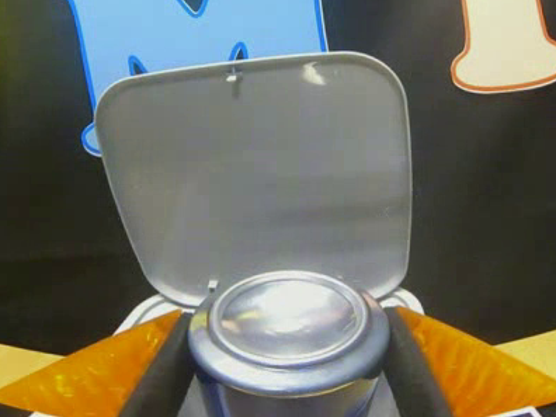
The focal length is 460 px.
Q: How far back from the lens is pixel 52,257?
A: about 606 mm
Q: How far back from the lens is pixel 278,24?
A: about 470 mm
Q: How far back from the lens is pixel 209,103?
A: about 250 mm
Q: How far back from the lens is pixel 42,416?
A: about 83 mm
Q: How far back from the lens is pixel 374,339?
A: about 135 mm
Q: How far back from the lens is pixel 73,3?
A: about 447 mm
